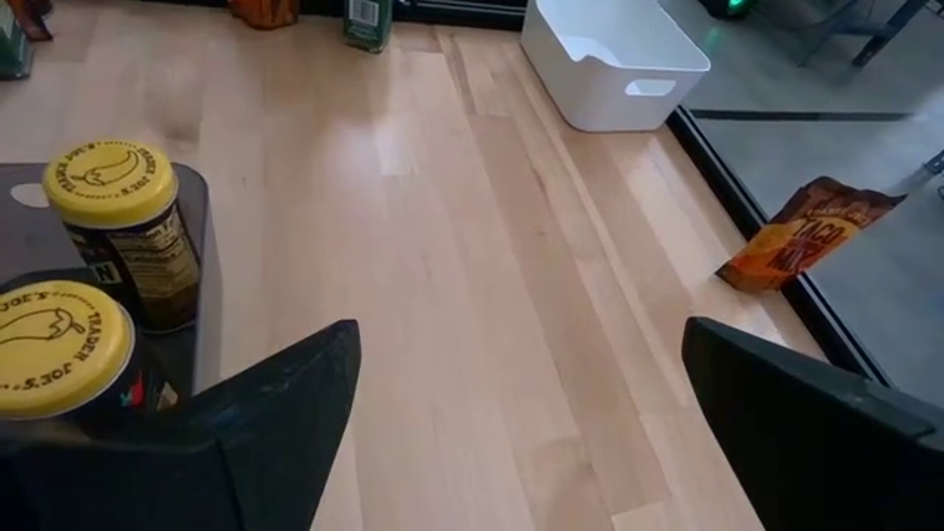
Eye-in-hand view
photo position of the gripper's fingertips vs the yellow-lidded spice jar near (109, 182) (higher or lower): Lower
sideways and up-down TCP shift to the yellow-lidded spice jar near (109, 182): 16.9 cm to the left, 1.6 cm up
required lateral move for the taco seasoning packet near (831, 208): Right
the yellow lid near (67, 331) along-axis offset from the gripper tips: 5.3 cm
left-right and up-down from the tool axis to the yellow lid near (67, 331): 15.4 cm to the left, 2.6 cm down
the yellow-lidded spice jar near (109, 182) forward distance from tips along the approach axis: 11.0 cm
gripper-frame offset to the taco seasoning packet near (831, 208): 25.4 cm to the right, 2.9 cm down, 24.4 cm forward
